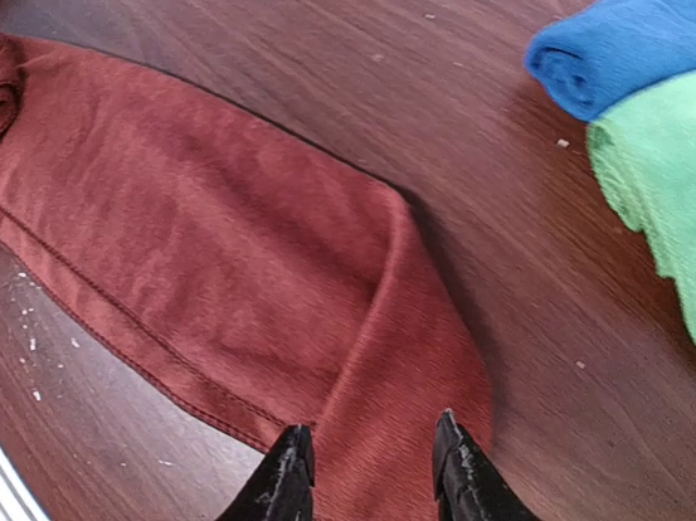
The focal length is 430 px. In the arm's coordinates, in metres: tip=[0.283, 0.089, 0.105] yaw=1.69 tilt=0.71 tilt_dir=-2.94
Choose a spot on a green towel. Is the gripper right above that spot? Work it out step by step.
Green towel: at (676, 150)
Where the gripper would land: (386, 402)
Error right in the picture ≈ 0.124 m
Error up in the picture ≈ 0.091 m
Picture right, in the arm's axes = (cos(yaw), sin(yaw)) = (cos(1.69), sin(1.69)) = (-0.119, 0.993)
Picture up, in the arm's axes = (-sin(yaw), cos(yaw)) = (-0.993, -0.119)
Move = error right × picture right + error up × picture up = 0.124 × (-0.119, 0.993) + 0.091 × (-0.993, -0.119) = (-0.105, 0.112) m
New position = tip + move = (0.283, 0.089) + (-0.105, 0.112) = (0.178, 0.201) m
Length of the move = √((-0.105)² + 0.112²) = 0.154 m
Lined up (within 0.02 m)? 0.154 ≥ 0.02, so no
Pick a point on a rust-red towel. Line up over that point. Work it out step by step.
Rust-red towel: at (258, 276)
Where the gripper would land: (386, 402)
Error right in the picture ≈ -0.062 m
Error up in the picture ≈ 0.057 m
Picture right, in the arm's axes = (cos(yaw), sin(yaw)) = (cos(1.69), sin(1.69)) = (-0.119, 0.993)
Picture up, in the arm's axes = (-sin(yaw), cos(yaw)) = (-0.993, -0.119)
Move = error right × picture right + error up × picture up = -0.062 × (-0.119, 0.993) + 0.057 × (-0.993, -0.119) = (-0.049, -0.068) m
New position = tip + move = (0.283, 0.089) + (-0.049, -0.068) = (0.234, 0.021) m
Length of the move = √((-0.049)² + (-0.068)²) = 0.084 m
Lined up to begin with (within 0.02 m)? 0.084 ≥ 0.02, so no
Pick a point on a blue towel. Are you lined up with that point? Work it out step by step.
Blue towel: at (670, 23)
Where the gripper would land: (386, 402)
Error right in the picture ≈ 0.149 m
Error up in the picture ≈ 0.162 m
Picture right, in the arm's axes = (cos(yaw), sin(yaw)) = (cos(1.69), sin(1.69)) = (-0.119, 0.993)
Picture up, in the arm's axes = (-sin(yaw), cos(yaw)) = (-0.993, -0.119)
Move = error right × picture right + error up × picture up = 0.149 × (-0.119, 0.993) + 0.162 × (-0.993, -0.119) = (-0.179, 0.129) m
New position = tip + move = (0.283, 0.089) + (-0.179, 0.129) = (0.104, 0.218) m
Length of the move = √((-0.179)² + 0.129²) = 0.221 m
Lined up (within 0.02 m)? 0.221 ≥ 0.02, so no
